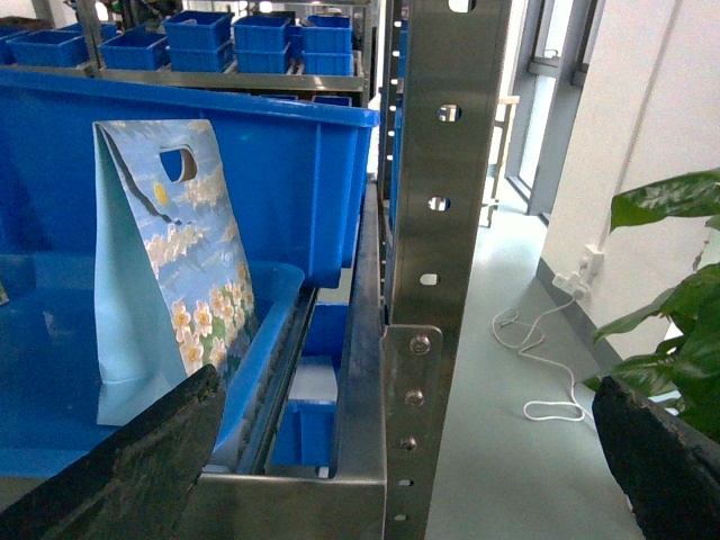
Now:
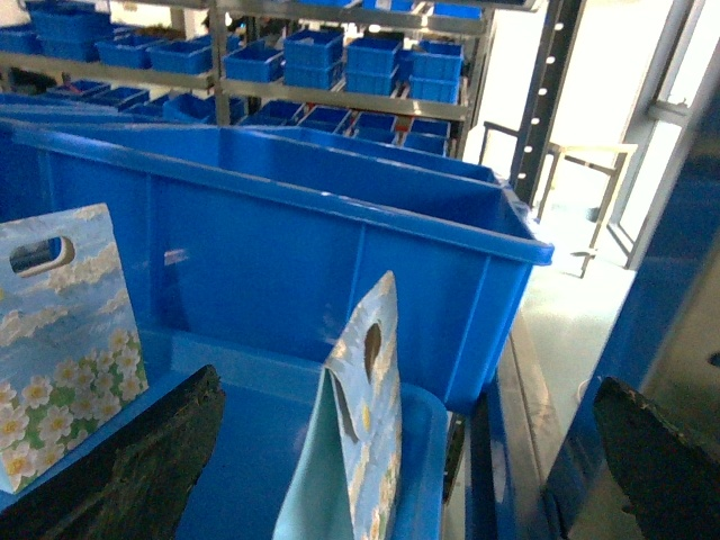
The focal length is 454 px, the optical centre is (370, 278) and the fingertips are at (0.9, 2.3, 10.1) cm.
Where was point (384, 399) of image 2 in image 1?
[210, 224]
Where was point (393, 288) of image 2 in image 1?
[210, 132]
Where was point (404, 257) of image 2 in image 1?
[249, 141]
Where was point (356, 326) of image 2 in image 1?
[148, 128]
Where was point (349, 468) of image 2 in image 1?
[142, 227]
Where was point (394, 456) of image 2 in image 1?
[237, 287]
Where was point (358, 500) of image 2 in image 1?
[166, 268]
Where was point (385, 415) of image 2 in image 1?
[217, 241]
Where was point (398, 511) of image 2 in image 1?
[252, 340]
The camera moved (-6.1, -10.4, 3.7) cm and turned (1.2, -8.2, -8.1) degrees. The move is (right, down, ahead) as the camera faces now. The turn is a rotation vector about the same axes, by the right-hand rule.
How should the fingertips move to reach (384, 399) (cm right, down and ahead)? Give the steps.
In image 1: (210, 224)
Lens distortion: small
With the camera's turn undone = (210, 224) rotated by (-1.2, 8.2, 8.1) degrees = (288, 219)
Disparity in y = 219 − 399 = -180 px
Pixels from centre = 219 − 278 = -59 px
Depth = (focal length × move down − pixels from centre × move ahead) ÷ disparity = (454 × (-10.4) − (-59) × 3.7) ÷ (-180) = (-4721.6 − (-218.3)) ÷ (-180) = -4503.3 ÷ (-180) = 25.0 cm
Right of the camera = (x − centre x) × depth ÷ focal length = (384 − 370) × 25.0 ÷ 454 = 0.8 cm
Down from the camera = (y − centre y) × depth ÷ focal length = (399 − 278) × 25.0 ÷ 454 = 6.7 cm
From the fingertips = (right, down, depth) − fingertips = (0.8, 6.7, 25.0) − (0.9, 2.3, 10.1) = (-0.1, 4.4, 14.9) cm
Is that point where the fingertips would close? no
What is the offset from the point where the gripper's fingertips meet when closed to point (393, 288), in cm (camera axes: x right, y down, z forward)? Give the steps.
In image 1: (210, 132)
Lens distortion: small
With the camera's turn undone = (210, 132) rotated by (-1.2, 8.2, 8.1) degrees = (301, 132)
Disparity in y = 132 − 288 = -156 px
Pixels from centre = 132 − 278 = -146 px
Depth = (focal length × move down − pixels from centre × move ahead) ÷ disparity = (454 × (-10.4) − (-146) × 3.7) ÷ (-156) = (-4721.6 − (-540.2)) ÷ (-156) = -4181.4 ÷ (-156) = 26.8 cm
Right of the camera = (x − centre x) × depth ÷ focal length = (393 − 370) × 26.8 ÷ 454 = 1.4 cm
Down from the camera = (y − centre y) × depth ÷ focal length = (288 − 278) × 26.8 ÷ 454 = 0.6 cm
From the fingertips = (right, down, depth) − fingertips = (1.4, 0.6, 26.8) − (0.9, 2.3, 10.1) = (0.5, -1.7, 16.7) cm
Is that point where the fingertips would close? no
